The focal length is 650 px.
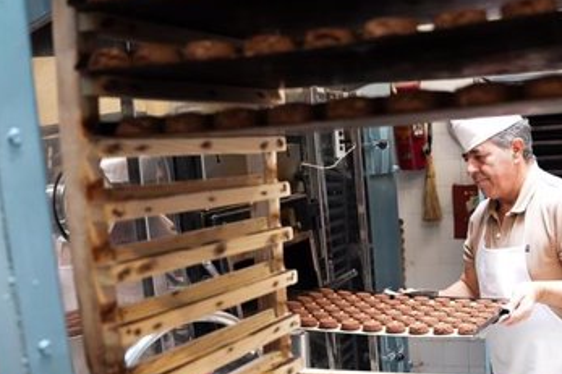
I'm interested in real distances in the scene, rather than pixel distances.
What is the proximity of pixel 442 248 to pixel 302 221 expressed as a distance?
2241mm

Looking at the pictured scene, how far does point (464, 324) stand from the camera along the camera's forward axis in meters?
2.29

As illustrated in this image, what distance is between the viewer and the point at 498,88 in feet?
3.26

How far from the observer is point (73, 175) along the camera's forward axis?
4.12 ft

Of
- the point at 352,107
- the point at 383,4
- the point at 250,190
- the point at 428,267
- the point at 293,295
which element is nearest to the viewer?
the point at 352,107

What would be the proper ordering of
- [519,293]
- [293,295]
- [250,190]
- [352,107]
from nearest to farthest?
[352,107] < [250,190] < [519,293] < [293,295]

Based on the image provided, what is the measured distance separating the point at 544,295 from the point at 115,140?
176 centimetres

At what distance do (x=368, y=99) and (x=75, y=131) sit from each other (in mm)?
543

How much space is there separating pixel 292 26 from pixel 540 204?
5.22ft

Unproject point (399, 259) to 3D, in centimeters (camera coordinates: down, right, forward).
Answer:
(45, 73, 396)

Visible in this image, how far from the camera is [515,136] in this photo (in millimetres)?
2615

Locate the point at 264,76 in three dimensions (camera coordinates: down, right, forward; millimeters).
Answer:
(-245, -31, 1519)

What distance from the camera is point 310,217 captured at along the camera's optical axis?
10.2 ft

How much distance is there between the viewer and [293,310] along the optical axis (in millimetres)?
2705

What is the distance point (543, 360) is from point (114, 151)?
6.70ft

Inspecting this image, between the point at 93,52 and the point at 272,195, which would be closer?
the point at 93,52

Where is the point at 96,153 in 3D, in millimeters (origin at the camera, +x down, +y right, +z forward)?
(-58, -332, 1264)

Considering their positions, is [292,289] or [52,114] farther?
[292,289]

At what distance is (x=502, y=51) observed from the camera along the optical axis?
1226mm

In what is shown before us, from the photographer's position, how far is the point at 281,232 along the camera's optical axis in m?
1.76

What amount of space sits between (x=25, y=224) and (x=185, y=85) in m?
0.54

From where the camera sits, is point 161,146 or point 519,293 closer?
point 161,146

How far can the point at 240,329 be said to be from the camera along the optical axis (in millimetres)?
1618
